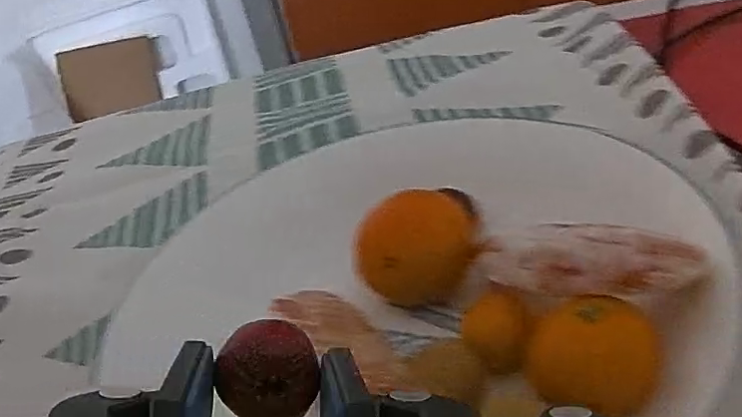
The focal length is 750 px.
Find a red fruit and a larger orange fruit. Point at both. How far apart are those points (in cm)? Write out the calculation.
Red fruit: at (269, 372), depth ≈ 12.3 cm
Larger orange fruit: at (419, 237), depth ≈ 24.6 cm
Gap across the image ≈ 5.1 cm
Depth gap = 24.6 − 12.3 = 12.3 cm
Distance = √(gap across the image² + depth gap²) = √(5.1² + 12.3²) = 13.3 cm
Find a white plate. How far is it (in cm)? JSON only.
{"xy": [275, 237], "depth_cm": 29.4}
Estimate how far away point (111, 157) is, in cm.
46.4
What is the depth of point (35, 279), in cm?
35.9
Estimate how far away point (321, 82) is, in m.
0.467
